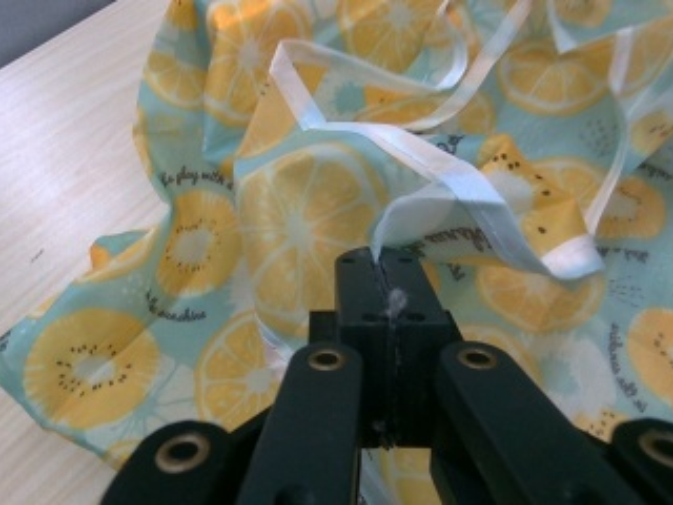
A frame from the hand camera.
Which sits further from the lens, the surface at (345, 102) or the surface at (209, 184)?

surface at (209, 184)

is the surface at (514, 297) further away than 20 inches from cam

No

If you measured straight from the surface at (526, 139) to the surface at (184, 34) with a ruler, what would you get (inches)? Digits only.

6.1

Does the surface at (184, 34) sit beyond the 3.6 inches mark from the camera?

Yes

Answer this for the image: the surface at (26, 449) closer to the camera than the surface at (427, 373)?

No

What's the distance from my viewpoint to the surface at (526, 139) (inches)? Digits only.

7.6

